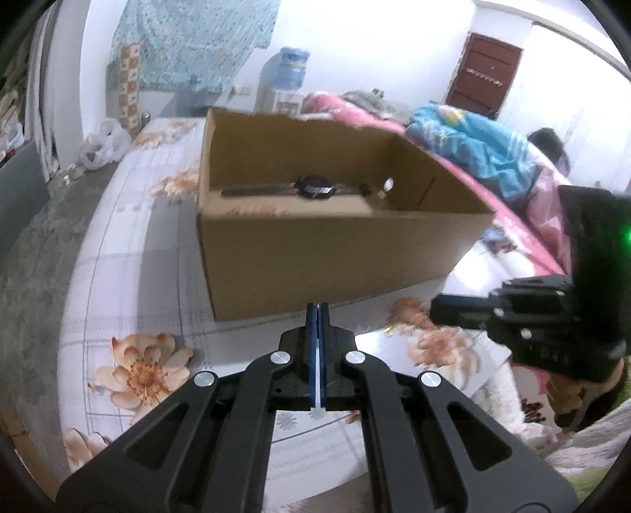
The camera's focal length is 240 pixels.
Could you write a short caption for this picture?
A gripper reaches toward an open cardboard box in a lived-in room.
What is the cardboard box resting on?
It rests on a white, checked cloth printed with large orange-brown flowers.
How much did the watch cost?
The photo can't tell me what the watch cost.
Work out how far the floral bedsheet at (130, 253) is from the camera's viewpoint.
204 millimetres
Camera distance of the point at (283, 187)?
346 millimetres
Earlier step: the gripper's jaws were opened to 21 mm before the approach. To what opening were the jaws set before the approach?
21 mm
